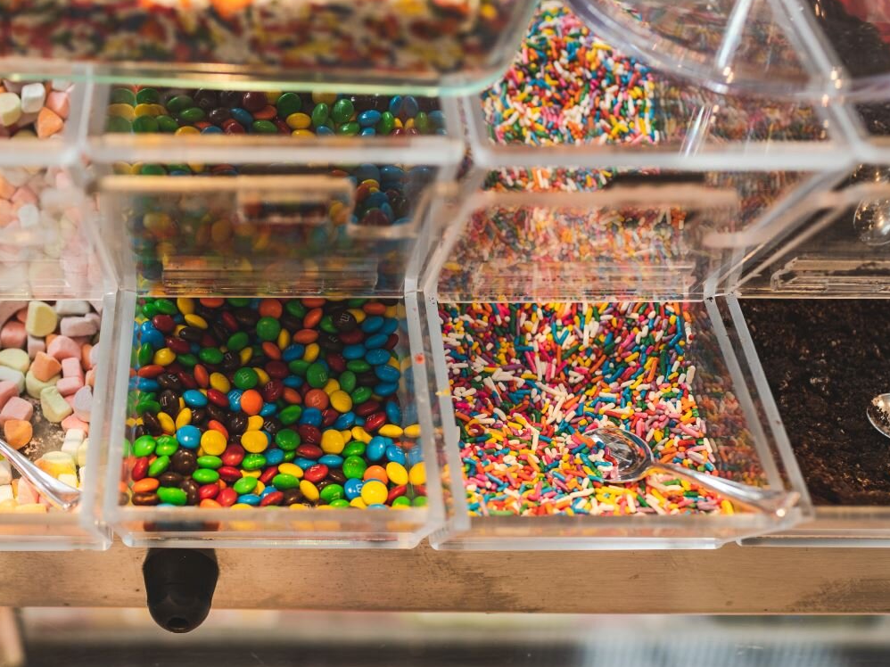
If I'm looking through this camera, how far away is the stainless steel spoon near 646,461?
The distance between the camera and the stainless steel spoon near 646,461 comes out to 26.4 inches.

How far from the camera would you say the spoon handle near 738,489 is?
Looking through the camera, the spoon handle near 738,489 is about 25.0 inches away.

